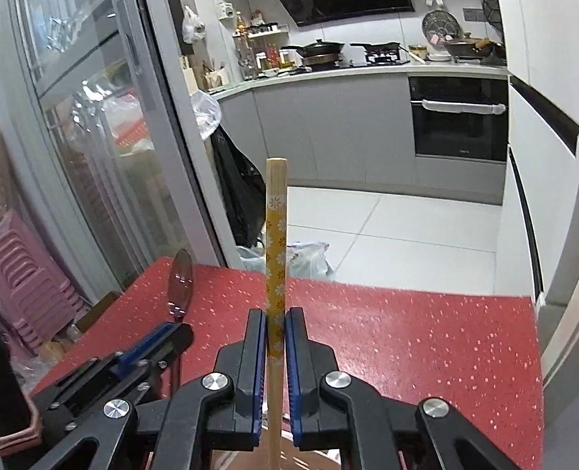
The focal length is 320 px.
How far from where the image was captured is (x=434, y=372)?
0.34 metres

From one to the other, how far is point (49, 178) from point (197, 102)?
62.6 centimetres

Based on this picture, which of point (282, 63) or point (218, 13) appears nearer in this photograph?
point (218, 13)

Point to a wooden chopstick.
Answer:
(276, 258)

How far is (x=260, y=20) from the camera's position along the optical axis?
2.11 m

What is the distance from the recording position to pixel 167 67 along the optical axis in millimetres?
462

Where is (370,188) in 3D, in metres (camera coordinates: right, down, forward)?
(0.519, -0.293, 1.988)

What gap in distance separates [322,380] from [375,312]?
1.319ft

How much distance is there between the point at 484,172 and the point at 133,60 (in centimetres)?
173.5

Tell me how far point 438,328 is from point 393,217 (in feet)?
4.53

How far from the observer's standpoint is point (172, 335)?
0.20m

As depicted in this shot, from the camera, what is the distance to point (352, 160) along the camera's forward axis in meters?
1.94

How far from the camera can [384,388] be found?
343 millimetres

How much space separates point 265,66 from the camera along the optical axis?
2.19 meters

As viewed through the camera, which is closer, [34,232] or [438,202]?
[34,232]

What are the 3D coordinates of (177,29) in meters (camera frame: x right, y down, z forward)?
(-0.802, -1.525, 1.900)

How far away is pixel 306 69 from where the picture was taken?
1.96m

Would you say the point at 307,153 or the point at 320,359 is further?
the point at 307,153
